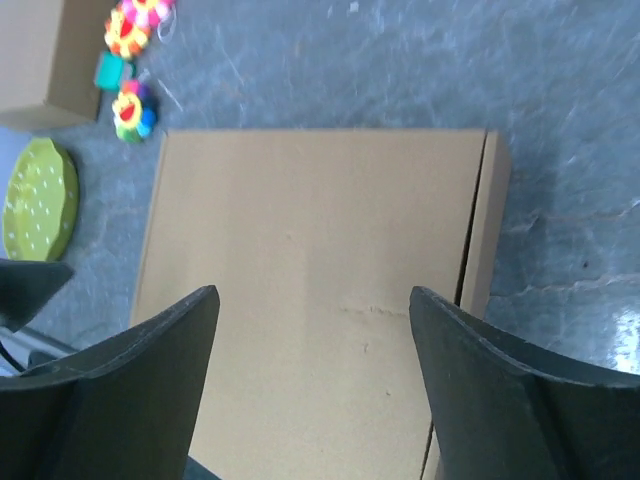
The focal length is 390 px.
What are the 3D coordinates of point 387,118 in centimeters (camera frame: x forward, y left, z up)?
(28.4, -5.0, 8.9)

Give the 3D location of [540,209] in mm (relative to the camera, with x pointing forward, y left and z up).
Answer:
(225, -129, 18)

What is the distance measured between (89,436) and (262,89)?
33.7 cm

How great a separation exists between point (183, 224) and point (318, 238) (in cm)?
12.6

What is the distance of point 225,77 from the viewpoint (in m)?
0.385

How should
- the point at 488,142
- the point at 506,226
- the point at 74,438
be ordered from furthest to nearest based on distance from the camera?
the point at 506,226
the point at 488,142
the point at 74,438

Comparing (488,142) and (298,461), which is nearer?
(488,142)

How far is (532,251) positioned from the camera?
22.5 centimetres

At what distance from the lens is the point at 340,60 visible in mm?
312

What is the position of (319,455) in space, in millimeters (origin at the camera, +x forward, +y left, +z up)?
(218, -1, -120)

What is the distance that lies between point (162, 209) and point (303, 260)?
0.486 feet

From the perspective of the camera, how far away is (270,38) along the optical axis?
1.170ft

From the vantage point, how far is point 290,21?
346 mm

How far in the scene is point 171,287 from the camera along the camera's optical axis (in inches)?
11.83

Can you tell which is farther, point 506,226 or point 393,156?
point 506,226

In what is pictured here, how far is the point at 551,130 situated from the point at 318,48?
0.194 m

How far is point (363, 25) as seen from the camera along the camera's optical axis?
30.3 centimetres

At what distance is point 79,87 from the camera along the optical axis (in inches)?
19.31

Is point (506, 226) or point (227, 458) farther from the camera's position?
point (227, 458)

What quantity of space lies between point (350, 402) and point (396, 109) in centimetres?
19.9

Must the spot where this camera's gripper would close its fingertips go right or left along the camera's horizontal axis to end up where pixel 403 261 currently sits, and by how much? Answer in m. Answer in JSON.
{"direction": "right", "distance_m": 0.045}

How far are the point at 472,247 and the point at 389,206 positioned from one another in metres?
0.047

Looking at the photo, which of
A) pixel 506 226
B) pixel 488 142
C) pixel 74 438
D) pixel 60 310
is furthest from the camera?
pixel 60 310

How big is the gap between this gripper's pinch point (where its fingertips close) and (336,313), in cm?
7.4

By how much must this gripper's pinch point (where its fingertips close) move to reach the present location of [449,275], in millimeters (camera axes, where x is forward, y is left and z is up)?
(36, -64, 4)

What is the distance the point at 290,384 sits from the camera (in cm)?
23.3

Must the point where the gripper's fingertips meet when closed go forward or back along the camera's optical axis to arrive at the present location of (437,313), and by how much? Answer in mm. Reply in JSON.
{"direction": "back", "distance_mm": 32}
